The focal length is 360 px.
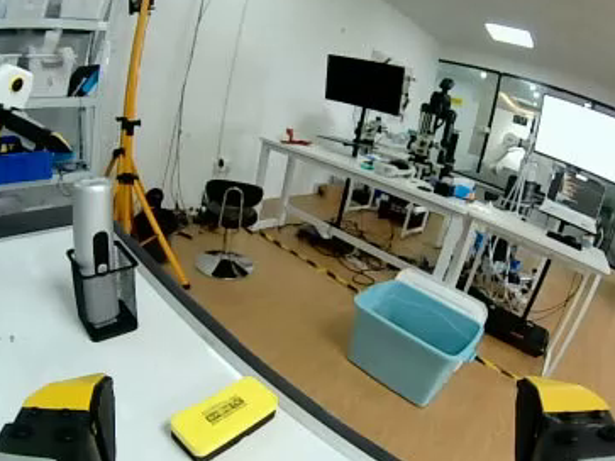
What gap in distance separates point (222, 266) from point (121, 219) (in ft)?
2.272

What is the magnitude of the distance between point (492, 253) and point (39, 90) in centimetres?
312.8

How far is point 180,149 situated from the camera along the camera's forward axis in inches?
105.33

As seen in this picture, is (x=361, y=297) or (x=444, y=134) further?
(x=444, y=134)

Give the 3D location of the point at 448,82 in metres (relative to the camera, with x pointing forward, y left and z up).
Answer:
(3.636, -1.612, 1.709)

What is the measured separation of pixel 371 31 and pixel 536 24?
2.065 metres

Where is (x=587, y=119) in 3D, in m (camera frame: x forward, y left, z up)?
(1.432, -1.516, 0.604)

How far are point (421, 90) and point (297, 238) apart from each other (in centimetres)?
383.9

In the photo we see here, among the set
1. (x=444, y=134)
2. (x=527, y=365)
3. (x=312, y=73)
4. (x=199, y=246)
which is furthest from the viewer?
(x=444, y=134)

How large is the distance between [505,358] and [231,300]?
158.7 cm

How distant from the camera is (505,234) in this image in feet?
4.916

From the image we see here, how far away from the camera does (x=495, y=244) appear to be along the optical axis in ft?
8.263

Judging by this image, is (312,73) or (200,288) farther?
(312,73)

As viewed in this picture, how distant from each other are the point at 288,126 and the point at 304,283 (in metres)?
1.883

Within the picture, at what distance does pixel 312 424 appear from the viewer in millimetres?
341

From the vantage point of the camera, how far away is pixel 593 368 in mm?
1686

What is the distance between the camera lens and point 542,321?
7.563ft

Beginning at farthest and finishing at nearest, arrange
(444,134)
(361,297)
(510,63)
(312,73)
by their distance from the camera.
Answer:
1. (510,63)
2. (444,134)
3. (312,73)
4. (361,297)

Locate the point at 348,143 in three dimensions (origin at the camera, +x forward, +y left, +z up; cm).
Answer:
(276.3, -32.1, 69.2)

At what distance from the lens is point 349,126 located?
421.8 cm

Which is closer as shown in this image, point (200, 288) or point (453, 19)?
point (200, 288)

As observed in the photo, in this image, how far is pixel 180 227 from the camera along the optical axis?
2594 mm

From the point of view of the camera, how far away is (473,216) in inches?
62.92
